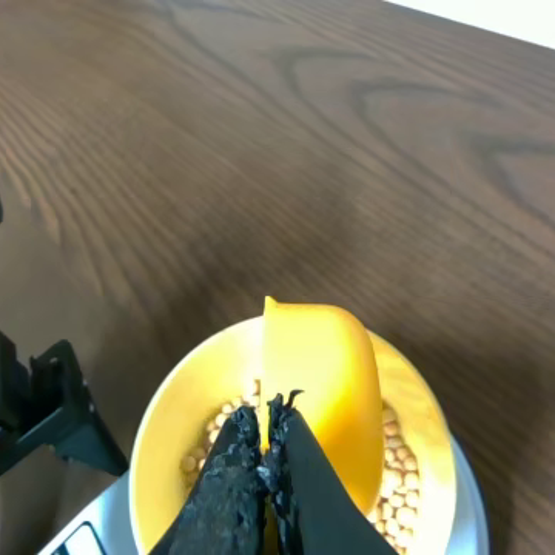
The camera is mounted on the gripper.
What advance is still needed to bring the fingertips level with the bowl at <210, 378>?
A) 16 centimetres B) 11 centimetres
B
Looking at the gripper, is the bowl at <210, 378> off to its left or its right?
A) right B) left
B
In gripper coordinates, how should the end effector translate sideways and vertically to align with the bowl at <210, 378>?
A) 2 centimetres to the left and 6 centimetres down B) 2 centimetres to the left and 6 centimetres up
A
